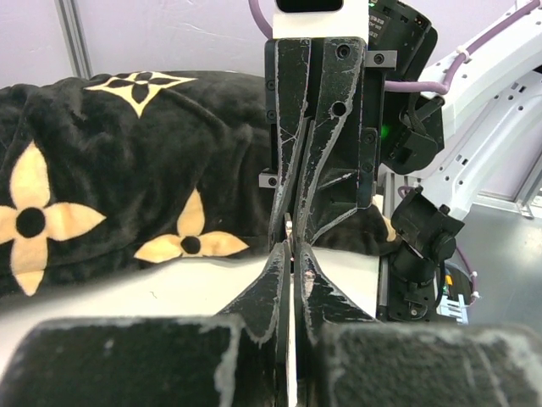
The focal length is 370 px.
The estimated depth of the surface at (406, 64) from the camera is 27.5 centimeters.
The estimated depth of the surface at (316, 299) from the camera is 8.8 centimeters.
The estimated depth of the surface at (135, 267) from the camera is 52.0 centimeters.
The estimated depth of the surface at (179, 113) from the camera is 52.6 centimeters.
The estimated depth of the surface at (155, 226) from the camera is 52.0 centimeters.
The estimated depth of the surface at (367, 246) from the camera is 59.6 centimeters.
